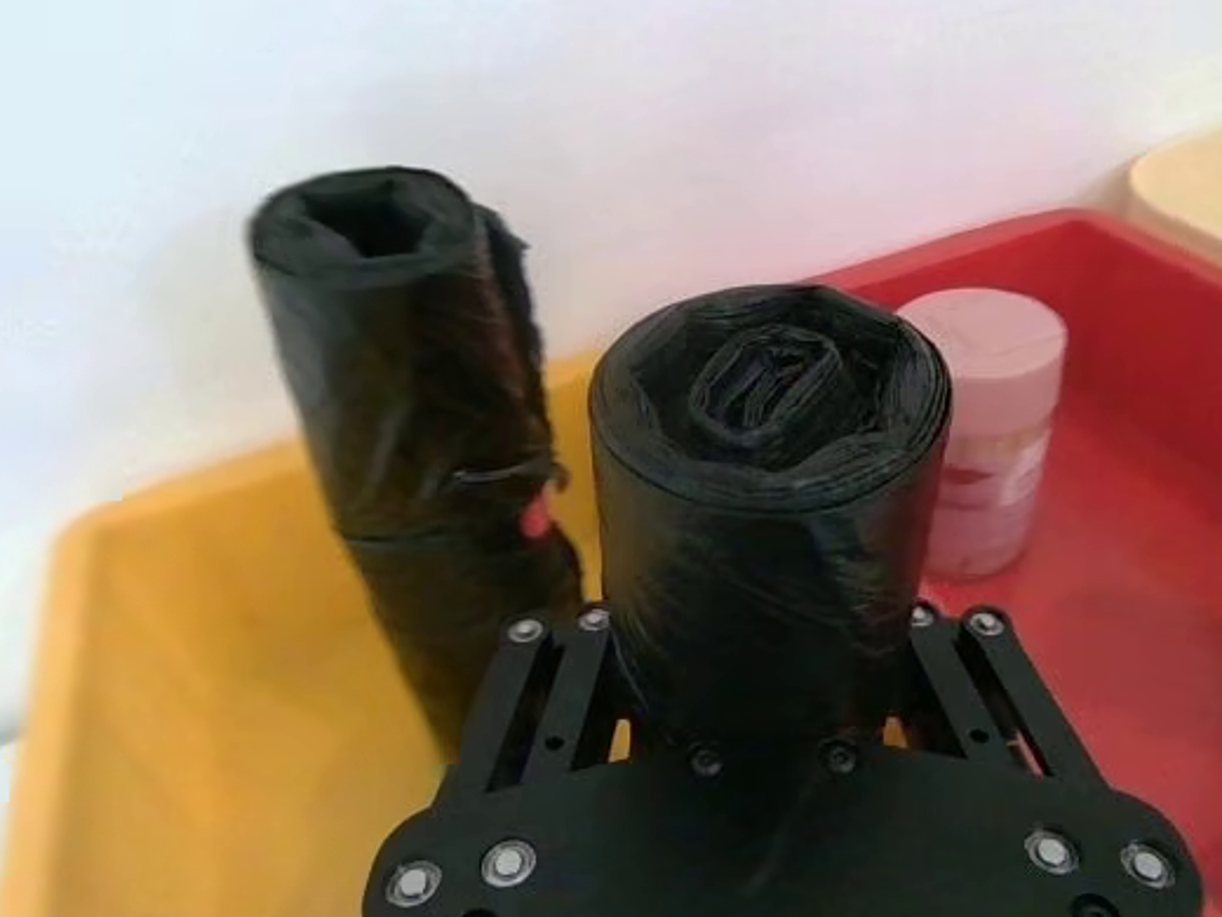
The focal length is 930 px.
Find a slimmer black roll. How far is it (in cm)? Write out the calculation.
Position in the image: (800, 556)
Edge pixels: (600, 513), (929, 513)
Size in the image = 929 - 600 = 329 px
Physical size ≈ 4.2 cm
Depth = focal length · physical size / size in the image = 930 · 4.2 / 329 = 11.9 cm
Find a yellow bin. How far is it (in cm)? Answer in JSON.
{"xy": [224, 758], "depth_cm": 26.2}
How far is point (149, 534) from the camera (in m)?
0.26
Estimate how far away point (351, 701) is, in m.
0.28
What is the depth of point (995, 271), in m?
0.36
